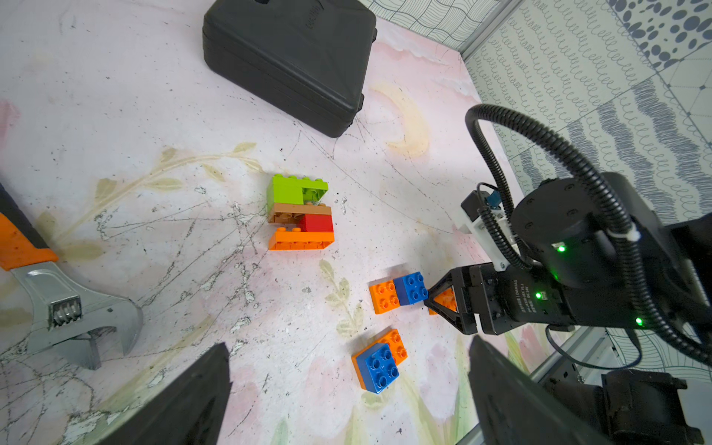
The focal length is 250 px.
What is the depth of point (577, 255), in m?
0.172
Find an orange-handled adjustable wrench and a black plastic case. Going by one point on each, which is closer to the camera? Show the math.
Orange-handled adjustable wrench: at (76, 319), depth ~ 17.3 cm
Black plastic case: at (289, 57), depth ~ 28.4 cm
Comparison: 17.3 < 28.4
Closer to the camera: orange-handled adjustable wrench
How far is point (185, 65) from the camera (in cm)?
28.9
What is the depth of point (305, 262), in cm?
27.9
